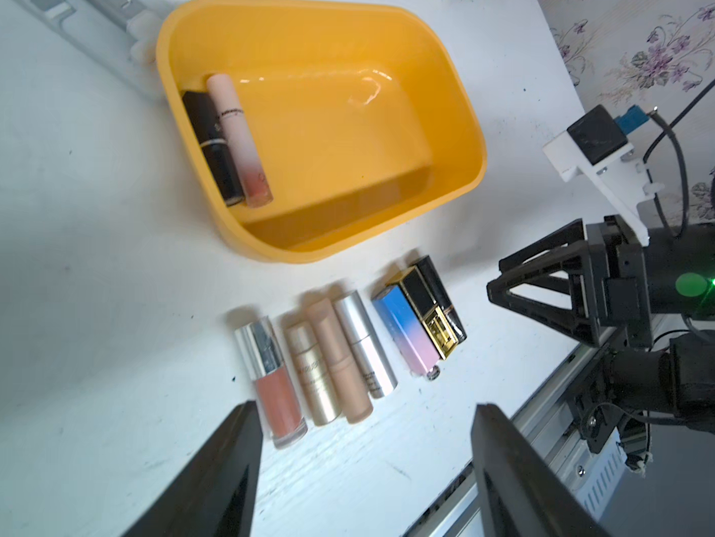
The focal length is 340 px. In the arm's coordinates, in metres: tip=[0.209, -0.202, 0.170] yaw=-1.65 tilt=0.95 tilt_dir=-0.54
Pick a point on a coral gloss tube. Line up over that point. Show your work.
Coral gloss tube: pixel (275, 393)
Going straight down, the gripper lands at: (253, 388)
Gap right in the picture ≈ 0.012 m
Gap up in the picture ≈ -0.003 m
Picture right, in the arm's axes = (cos(yaw), sin(yaw)) = (cos(-1.65), sin(-1.65)) = (-0.079, -0.997)
Picture up, in the arm's axes = (-sin(yaw), cos(yaw)) = (0.997, -0.079)
Move = gap right × picture right + gap up × picture up = 0.012 × (-0.079, -0.997) + (-0.003) × (0.997, -0.079) = (-0.004, -0.012) m
Goal = tip + move = (0.209, -0.202) + (-0.004, -0.012) = (0.205, -0.214) m
Distance to move = √((-0.004)² + (-0.012)²) = 0.013 m
Already lined up (within 0.02 m)? 0.013 < 0.02, so yes
